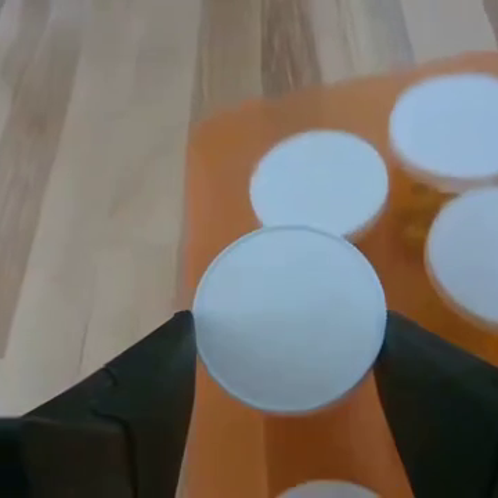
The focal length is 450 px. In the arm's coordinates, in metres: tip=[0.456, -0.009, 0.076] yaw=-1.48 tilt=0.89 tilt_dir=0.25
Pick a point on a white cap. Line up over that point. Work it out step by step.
White cap: pixel (288, 309)
Where the gripper would land: (284, 328)
Error right in the picture ≈ 0.001 m
Error up in the picture ≈ 0.001 m
Picture right, in the arm's axes = (cos(yaw), sin(yaw)) = (cos(-1.48), sin(-1.48)) = (0.091, -0.996)
Picture up, in the arm's axes = (-sin(yaw), cos(yaw)) = (0.996, 0.091)
Move = error right × picture right + error up × picture up = 0.001 × (0.091, -0.996) + 0.001 × (0.996, 0.091) = (0.001, -0.001) m
Target = tip + move = (0.456, -0.009) + (0.001, -0.001) = (0.457, -0.010) m
Distance to move = √(0.001² + (-0.001)²) = 0.001 m
Lined up before the move (within 0.02 m)? 0.001 < 0.02, so yes
